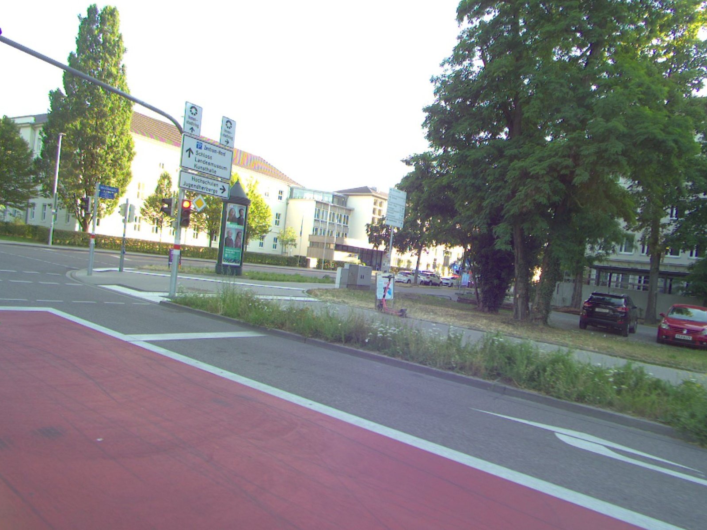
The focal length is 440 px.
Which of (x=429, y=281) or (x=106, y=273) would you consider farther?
(x=429, y=281)

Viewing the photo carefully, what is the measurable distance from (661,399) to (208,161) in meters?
13.3

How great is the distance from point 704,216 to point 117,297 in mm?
31330

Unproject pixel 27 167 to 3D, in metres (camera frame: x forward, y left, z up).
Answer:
(41.92, 29.77, 8.60)

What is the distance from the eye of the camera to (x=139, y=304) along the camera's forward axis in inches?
469

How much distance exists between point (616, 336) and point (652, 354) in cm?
624

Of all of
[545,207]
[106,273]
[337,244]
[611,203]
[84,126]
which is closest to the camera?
[545,207]

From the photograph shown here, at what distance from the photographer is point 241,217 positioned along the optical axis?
2584 cm

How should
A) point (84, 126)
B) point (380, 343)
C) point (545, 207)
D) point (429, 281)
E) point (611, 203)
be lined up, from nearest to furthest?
point (380, 343) < point (545, 207) < point (611, 203) < point (84, 126) < point (429, 281)

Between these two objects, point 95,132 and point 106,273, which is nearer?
point 106,273

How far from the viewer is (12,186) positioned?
39174 mm

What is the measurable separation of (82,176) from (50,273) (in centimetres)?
2690

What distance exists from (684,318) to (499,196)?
876 centimetres

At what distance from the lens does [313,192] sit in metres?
79.7

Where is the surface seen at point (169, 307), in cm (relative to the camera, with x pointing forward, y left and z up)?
(1209, 496, -111)

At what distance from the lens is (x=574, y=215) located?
55.9 ft

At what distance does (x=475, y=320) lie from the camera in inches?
584

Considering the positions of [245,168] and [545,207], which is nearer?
[545,207]

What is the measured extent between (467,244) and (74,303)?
16886 millimetres

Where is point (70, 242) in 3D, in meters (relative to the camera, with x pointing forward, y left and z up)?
(37.92, 23.63, 1.80)

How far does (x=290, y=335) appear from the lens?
31.0 feet

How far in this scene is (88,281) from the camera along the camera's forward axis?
15.9 m

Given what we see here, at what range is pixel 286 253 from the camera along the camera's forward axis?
64.0 m
